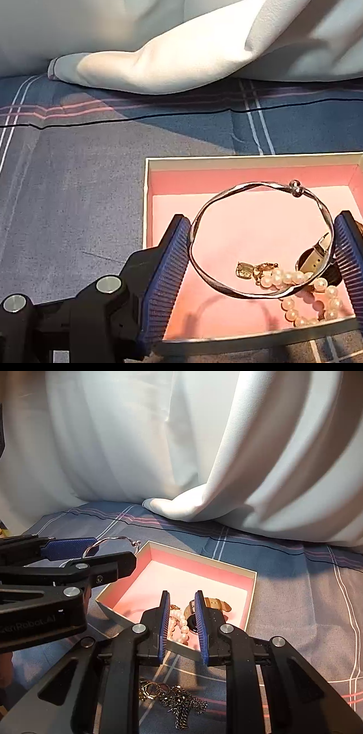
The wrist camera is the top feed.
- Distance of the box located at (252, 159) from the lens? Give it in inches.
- 11.1 inches
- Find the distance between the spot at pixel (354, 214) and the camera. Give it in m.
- 0.294 meters
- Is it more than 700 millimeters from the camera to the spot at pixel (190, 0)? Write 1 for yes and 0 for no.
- 0
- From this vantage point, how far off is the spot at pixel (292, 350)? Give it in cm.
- 22.1 centimeters
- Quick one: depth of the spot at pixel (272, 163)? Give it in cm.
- 28.7 centimeters
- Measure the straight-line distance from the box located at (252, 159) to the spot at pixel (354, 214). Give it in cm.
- 11.7 centimeters
